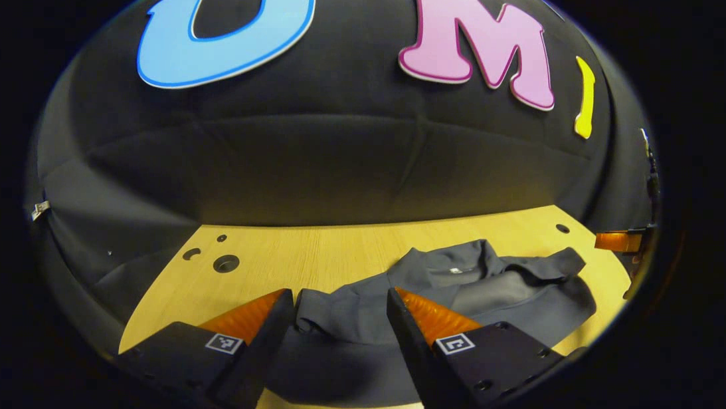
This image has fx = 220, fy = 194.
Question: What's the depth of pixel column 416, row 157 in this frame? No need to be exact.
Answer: Looks like 0.33 m.

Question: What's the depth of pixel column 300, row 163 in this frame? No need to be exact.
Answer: Looks like 0.31 m.

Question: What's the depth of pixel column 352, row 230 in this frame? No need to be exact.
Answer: Looks like 0.42 m.

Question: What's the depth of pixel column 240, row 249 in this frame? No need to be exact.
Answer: Looks like 0.35 m.

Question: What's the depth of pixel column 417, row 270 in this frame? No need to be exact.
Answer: Looks like 0.31 m.

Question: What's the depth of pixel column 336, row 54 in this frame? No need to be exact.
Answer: Looks like 0.20 m.

